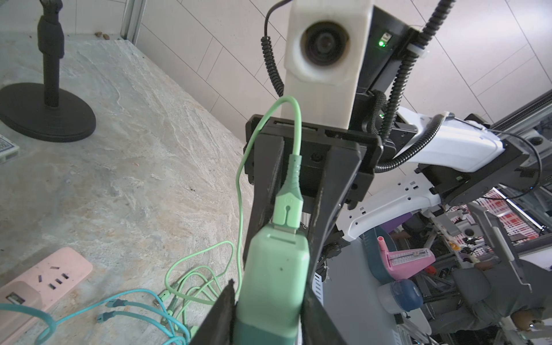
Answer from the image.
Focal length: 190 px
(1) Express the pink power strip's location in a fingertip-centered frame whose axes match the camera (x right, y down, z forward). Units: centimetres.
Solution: (-26.0, 6.2, 12.4)
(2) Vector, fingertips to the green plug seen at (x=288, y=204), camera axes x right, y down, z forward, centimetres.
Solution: (0.9, -4.1, -1.0)
